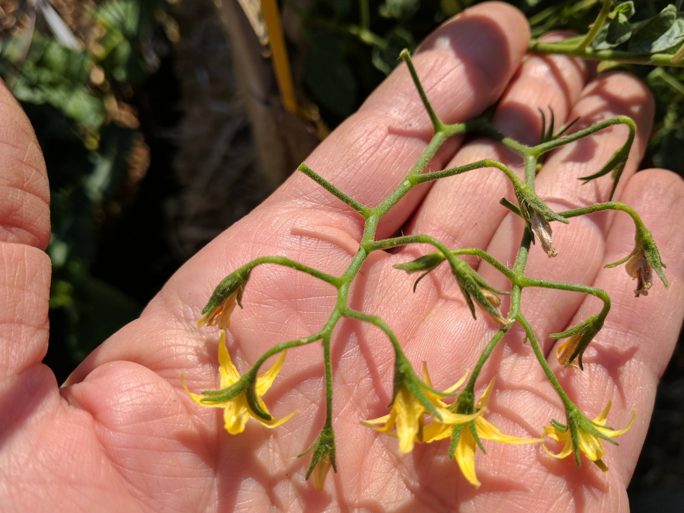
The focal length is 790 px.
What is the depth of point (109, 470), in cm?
14.7
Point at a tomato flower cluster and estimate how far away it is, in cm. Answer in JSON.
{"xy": [418, 390], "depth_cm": 13.8}
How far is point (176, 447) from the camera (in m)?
0.151
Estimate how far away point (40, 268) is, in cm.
14.9
